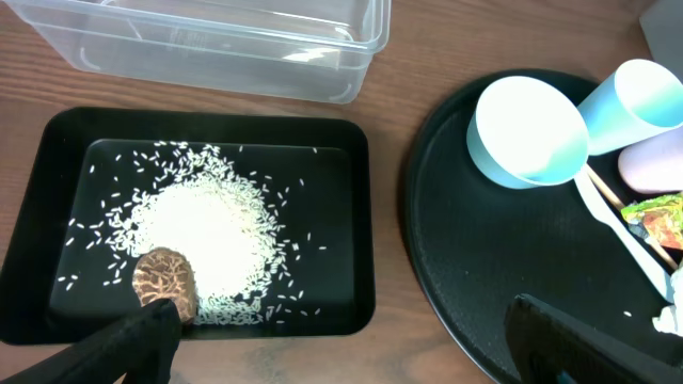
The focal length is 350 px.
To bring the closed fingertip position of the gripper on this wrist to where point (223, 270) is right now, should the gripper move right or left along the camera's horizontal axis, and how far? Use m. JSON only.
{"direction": "left", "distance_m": 0.103}

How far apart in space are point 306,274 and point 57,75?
31.7cm

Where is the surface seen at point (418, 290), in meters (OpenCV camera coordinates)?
(0.069, 0.090, 0.319)

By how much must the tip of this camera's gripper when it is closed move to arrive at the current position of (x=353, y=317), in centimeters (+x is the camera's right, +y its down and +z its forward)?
(0.9, 7.4, 20.5)

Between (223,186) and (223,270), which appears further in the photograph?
(223,186)

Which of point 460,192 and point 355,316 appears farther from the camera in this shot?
point 460,192

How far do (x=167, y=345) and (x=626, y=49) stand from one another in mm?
617

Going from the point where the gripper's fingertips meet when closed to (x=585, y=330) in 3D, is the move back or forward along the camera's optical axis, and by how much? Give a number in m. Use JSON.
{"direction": "back", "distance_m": 0.023}

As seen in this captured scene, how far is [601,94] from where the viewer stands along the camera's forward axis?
334mm

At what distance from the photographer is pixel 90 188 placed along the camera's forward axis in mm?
305

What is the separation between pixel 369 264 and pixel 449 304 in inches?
3.34

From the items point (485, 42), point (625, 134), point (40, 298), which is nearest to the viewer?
point (40, 298)

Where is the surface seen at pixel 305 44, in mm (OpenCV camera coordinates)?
(-31, -119, 278)

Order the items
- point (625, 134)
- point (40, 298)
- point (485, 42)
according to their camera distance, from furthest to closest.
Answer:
1. point (485, 42)
2. point (625, 134)
3. point (40, 298)

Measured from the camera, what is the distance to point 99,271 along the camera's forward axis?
28.4 centimetres

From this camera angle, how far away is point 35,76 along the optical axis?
1.106 ft

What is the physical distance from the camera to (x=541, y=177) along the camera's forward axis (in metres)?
0.354

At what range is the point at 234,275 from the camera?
0.975ft

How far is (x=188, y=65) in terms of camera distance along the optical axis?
1.048 ft

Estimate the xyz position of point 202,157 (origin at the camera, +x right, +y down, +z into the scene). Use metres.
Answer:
(-0.135, -0.034, 0.329)

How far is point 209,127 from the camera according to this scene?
32.4 cm

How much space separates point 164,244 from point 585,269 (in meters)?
0.400

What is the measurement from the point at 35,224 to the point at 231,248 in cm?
14.7

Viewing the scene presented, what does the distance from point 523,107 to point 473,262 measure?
17.8 centimetres

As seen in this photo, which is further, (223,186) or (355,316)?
(223,186)

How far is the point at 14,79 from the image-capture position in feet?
1.093

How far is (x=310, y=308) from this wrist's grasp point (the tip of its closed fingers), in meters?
0.216
